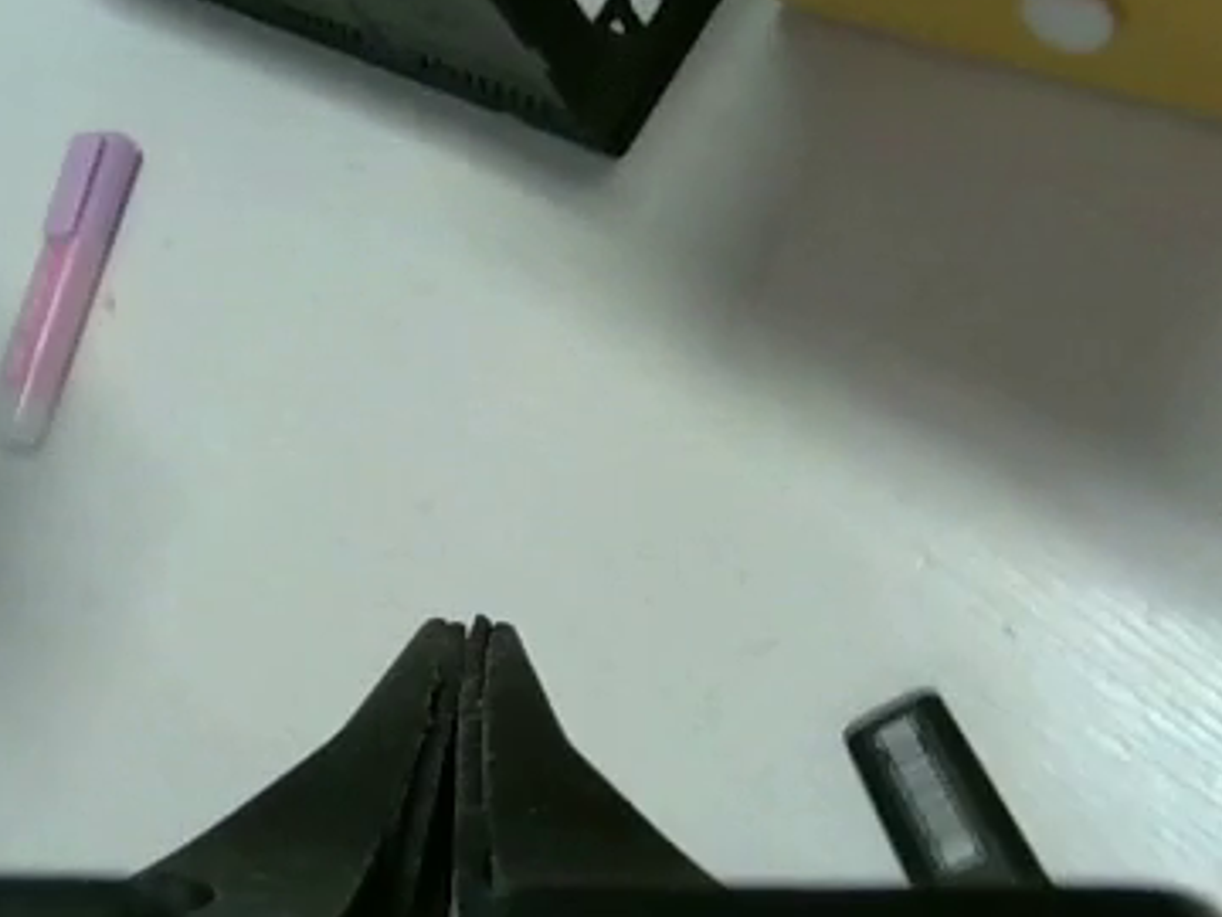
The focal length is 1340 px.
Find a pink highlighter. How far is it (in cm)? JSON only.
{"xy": [103, 164], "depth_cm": 47.0}
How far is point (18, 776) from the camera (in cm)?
41.8
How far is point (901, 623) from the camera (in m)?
0.31
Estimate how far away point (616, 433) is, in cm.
36.1
